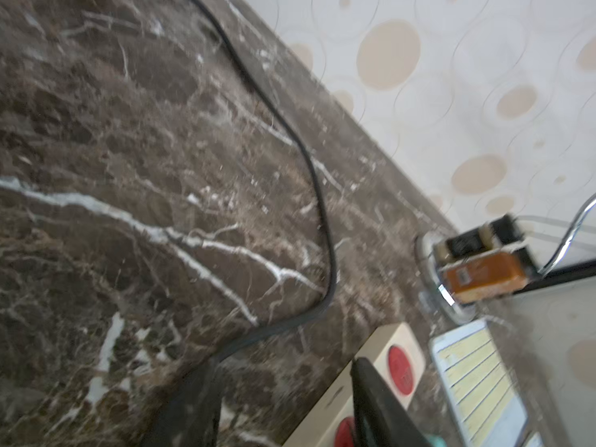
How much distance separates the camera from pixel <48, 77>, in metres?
0.164 m.
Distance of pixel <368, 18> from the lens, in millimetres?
439 mm.
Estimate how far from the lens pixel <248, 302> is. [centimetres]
20.0 cm.
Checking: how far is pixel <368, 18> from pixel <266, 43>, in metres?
0.177 m.
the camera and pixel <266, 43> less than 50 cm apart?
Yep.
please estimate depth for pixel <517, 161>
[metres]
0.590 m.
